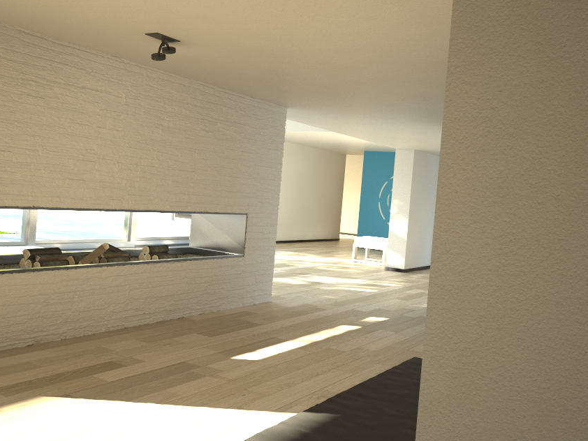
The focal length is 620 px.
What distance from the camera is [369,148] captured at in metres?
13.3

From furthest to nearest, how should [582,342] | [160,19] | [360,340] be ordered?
1. [360,340]
2. [160,19]
3. [582,342]

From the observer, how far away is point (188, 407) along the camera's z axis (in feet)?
10.3

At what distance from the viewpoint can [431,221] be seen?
10.6 m

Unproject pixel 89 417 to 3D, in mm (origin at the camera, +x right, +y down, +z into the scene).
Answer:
(-938, 903, 2904)

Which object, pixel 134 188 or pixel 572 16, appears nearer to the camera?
pixel 572 16

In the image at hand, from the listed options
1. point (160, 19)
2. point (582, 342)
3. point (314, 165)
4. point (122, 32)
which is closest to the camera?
point (582, 342)

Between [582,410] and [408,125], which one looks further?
[408,125]

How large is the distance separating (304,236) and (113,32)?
35.7 ft

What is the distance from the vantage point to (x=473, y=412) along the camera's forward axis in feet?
5.09

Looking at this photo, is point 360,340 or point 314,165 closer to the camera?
point 360,340

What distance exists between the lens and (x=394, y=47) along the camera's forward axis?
3.36m

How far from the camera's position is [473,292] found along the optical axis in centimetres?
155

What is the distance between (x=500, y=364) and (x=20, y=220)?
8.05 meters

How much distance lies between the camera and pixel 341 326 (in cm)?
534

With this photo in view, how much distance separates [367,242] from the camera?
419 inches

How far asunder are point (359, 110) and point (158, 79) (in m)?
2.06

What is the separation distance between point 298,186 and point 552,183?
12470 mm

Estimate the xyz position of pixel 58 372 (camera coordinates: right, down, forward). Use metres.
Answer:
(-1.31, 0.85, 3.51)

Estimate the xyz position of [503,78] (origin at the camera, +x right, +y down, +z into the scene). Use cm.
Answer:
(52, -35, 151)

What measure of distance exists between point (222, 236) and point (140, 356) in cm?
214

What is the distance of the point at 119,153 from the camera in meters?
4.46

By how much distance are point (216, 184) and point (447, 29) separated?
9.46 feet
